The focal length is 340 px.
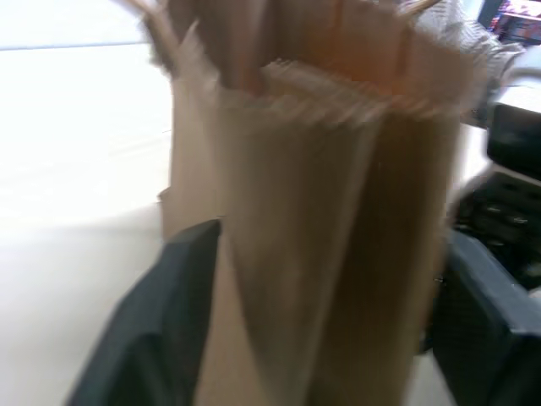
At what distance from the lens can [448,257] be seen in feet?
0.232

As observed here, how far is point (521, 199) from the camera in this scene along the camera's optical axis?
15.5cm

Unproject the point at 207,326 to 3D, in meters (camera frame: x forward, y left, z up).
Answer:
(0.080, 0.014, -0.029)

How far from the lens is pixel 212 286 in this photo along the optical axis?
85 millimetres

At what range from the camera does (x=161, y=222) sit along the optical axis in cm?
24.4

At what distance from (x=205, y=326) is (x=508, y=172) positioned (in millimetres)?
167

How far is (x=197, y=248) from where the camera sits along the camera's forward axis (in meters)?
0.079

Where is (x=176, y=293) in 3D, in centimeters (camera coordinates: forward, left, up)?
(6.6, 1.8, -1.7)

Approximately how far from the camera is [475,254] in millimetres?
71

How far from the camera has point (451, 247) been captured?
7.2 centimetres

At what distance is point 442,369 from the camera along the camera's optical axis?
7.3 centimetres

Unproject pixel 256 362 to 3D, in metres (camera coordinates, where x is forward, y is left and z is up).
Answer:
(0.086, 0.002, -0.040)

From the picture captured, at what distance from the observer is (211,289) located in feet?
0.279
